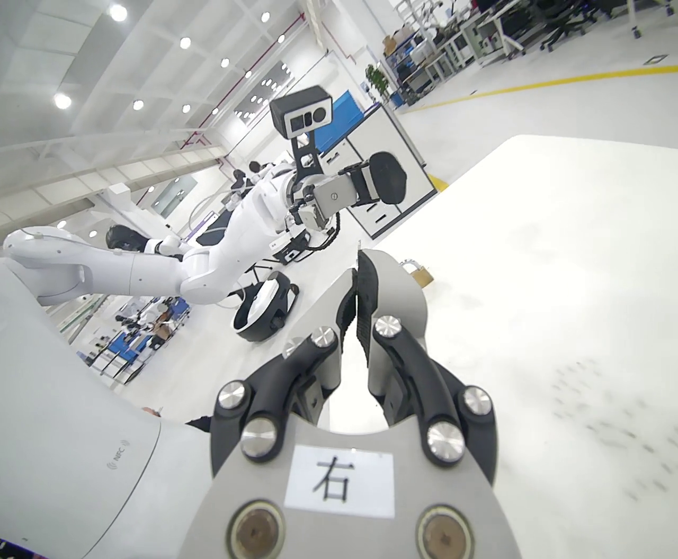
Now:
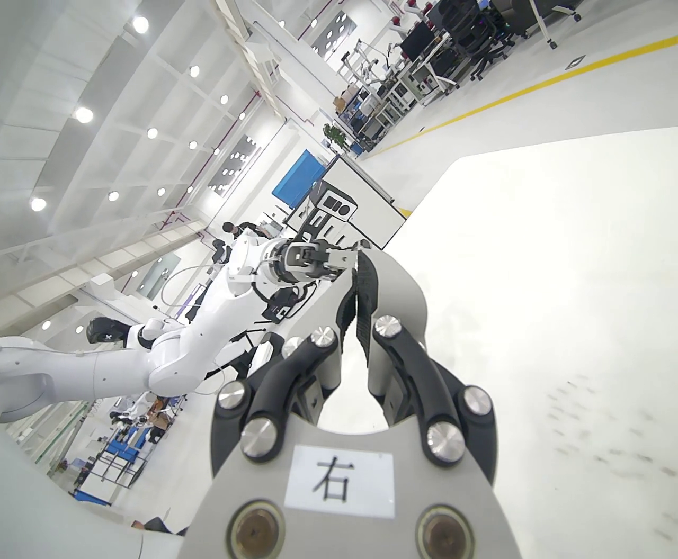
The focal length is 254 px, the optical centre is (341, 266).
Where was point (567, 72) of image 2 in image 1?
[644, 68]
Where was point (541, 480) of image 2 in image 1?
[534, 434]
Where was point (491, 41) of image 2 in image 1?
[572, 11]
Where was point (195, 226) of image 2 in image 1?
[216, 152]
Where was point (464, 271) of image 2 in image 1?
[500, 251]
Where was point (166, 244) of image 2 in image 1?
[185, 165]
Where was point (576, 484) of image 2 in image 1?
[564, 443]
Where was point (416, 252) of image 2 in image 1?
[452, 223]
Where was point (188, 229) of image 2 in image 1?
[208, 153]
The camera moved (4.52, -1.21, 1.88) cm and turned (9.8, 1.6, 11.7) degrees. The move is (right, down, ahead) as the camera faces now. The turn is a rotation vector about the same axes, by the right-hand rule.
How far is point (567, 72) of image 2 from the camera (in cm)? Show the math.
Same point in image 1: (644, 68)
Lens distortion: too large to triangulate
Estimated depth ≈ 176.0 cm
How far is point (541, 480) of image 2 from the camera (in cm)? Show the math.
Same point in image 1: (534, 434)
Lens distortion: too large to triangulate
Estimated depth ≈ 16.5 cm
